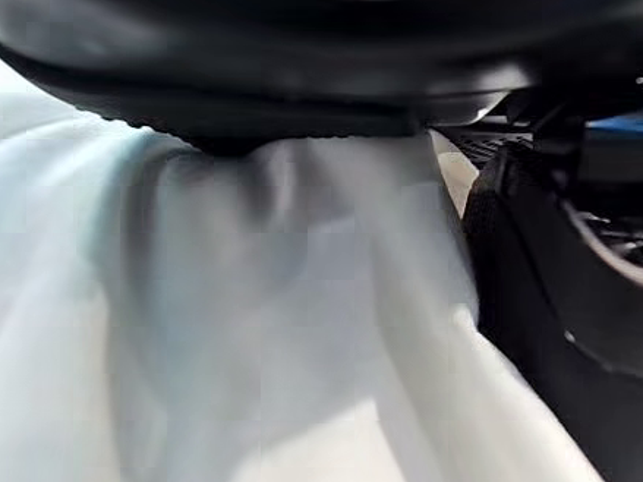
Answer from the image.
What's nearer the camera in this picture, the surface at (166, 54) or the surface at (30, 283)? surface at (166, 54)
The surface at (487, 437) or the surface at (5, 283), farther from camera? surface at (5, 283)
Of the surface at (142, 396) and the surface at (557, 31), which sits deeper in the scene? surface at (142, 396)
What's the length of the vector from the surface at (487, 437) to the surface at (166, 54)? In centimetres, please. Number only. 6.0
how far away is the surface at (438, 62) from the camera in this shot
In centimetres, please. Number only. 4.8
